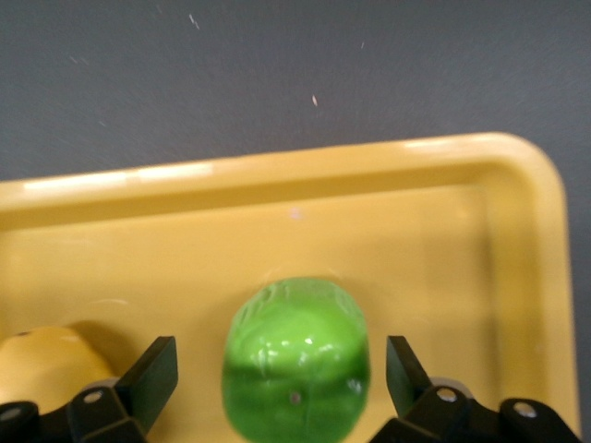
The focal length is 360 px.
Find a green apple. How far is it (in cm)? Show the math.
Pixel: (295, 354)
Edge pixels: (223, 360), (368, 360)
Size in the image = 368 - 223 = 145 px
Physical size ~ 6.0 cm
Depth = focal length * physical size / size in the image = 360 * 6.0 / 145 = 14.9 cm
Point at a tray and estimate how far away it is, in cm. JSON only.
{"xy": [276, 184], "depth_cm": 17.9}
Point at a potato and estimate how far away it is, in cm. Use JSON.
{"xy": [47, 369], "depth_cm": 16.1}
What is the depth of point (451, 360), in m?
0.20
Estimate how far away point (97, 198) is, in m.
0.18
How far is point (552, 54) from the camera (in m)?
0.20
